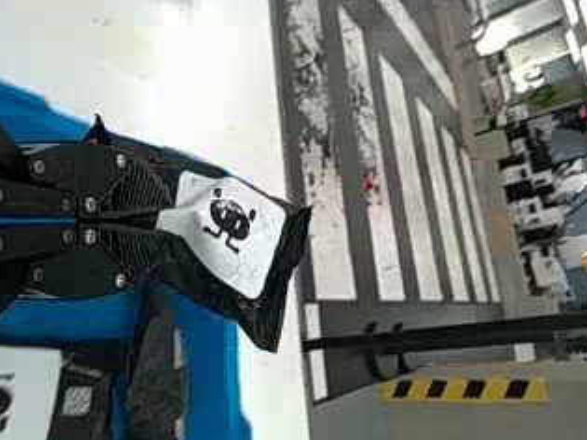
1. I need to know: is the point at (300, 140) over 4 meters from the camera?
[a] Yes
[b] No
b
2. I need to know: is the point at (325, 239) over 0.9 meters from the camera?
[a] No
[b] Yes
b
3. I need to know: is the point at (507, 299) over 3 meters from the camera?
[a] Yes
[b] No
a
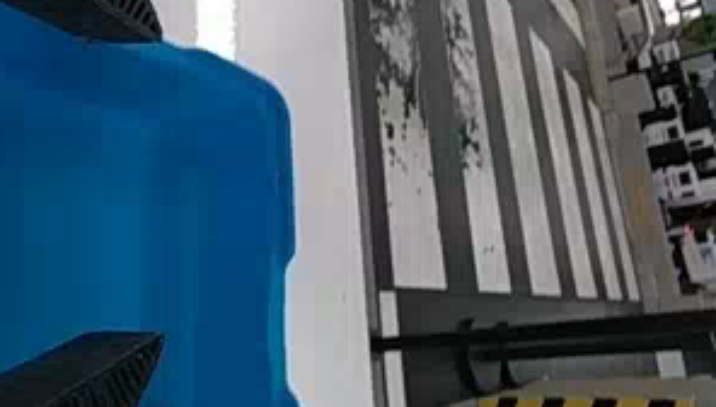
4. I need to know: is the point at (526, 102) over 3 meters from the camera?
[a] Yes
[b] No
a
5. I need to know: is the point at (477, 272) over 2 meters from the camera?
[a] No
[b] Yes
b
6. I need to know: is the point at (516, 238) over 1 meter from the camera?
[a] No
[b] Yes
b
